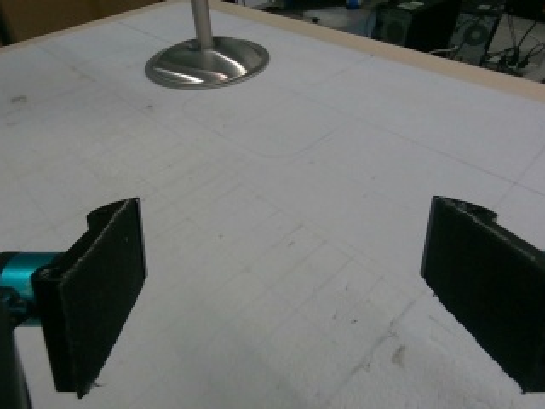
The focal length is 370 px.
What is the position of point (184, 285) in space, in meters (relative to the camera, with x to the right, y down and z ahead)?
(-0.050, 0.046, 0.206)

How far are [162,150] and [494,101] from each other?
0.303m

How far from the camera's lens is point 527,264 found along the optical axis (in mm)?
73

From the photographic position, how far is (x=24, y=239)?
9.15 inches

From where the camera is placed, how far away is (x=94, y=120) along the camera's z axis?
0.347 metres

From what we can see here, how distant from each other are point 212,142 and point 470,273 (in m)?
0.255

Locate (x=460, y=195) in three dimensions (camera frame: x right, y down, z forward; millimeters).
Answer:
(126, -6, 259)

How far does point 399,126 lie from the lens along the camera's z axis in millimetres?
325

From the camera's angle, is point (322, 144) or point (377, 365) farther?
point (322, 144)

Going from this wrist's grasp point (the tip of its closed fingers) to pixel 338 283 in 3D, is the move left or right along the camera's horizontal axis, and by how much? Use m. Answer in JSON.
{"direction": "right", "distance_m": 0.035}

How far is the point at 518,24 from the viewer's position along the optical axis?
2045 millimetres

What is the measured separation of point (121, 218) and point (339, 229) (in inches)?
6.74

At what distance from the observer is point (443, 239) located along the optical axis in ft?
0.321

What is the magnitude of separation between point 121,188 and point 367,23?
1906 mm

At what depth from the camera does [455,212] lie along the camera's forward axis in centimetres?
9.2

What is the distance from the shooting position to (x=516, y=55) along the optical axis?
1.766 m

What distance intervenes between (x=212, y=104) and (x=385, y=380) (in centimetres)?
28.7

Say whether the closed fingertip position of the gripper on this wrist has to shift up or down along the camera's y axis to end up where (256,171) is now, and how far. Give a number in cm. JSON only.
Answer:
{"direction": "up", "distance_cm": 3.2}

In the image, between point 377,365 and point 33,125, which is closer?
point 377,365

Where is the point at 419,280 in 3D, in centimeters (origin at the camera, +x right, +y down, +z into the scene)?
(8.0, 4.1, 20.7)

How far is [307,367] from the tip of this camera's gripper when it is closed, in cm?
9.2

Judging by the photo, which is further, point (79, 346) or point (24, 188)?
point (24, 188)

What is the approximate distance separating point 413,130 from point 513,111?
96 millimetres

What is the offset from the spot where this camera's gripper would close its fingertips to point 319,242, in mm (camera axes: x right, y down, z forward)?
(28, 17, 116)

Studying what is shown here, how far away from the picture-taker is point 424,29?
149.0 centimetres

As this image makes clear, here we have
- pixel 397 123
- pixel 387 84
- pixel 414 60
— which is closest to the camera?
pixel 397 123

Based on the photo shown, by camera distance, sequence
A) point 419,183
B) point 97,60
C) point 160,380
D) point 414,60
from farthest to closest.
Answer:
point 97,60, point 414,60, point 419,183, point 160,380
